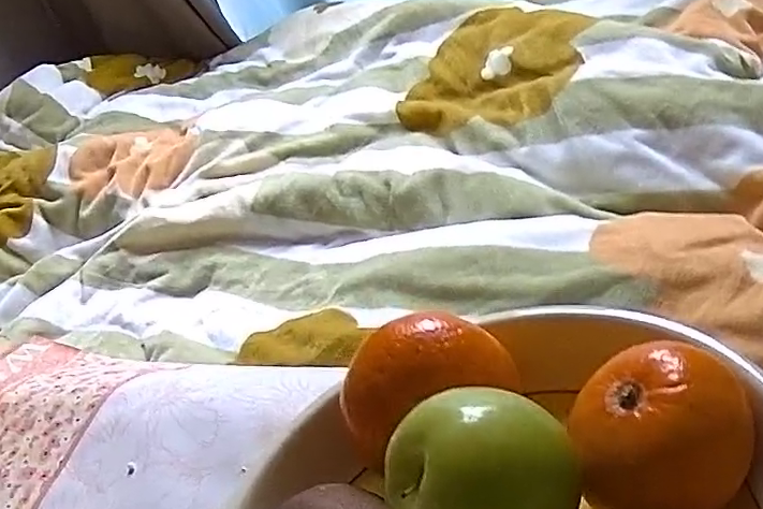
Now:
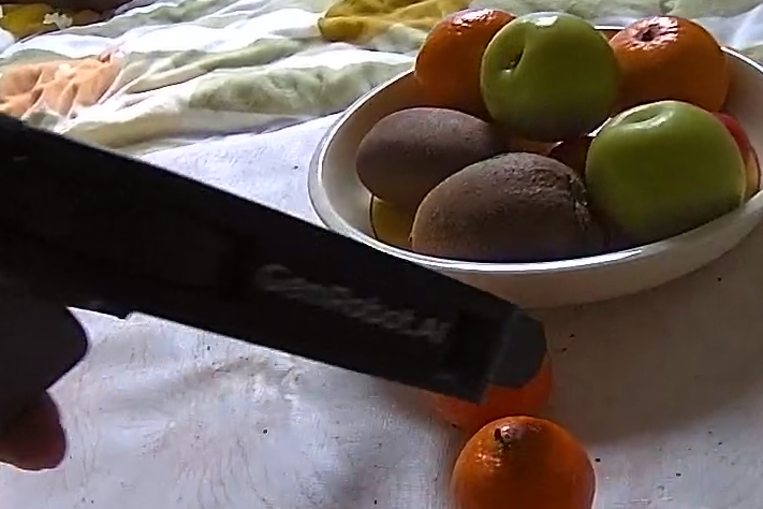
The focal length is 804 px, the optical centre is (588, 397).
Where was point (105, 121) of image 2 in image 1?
[169, 219]
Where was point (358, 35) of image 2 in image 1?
[437, 126]
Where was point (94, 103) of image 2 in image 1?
[167, 187]
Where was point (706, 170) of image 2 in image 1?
out of view
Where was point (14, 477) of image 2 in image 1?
out of view
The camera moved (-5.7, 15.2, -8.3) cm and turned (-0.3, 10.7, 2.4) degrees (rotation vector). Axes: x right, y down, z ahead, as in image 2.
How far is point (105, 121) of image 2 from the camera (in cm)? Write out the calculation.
In image 1: (169, 219)
Lens distortion: too large to triangulate
Depth by eye: about 83.7 cm
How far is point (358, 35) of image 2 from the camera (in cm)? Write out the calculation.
In image 1: (437, 126)
Lens distortion: too large to triangulate
Depth by eye: about 91.3 cm
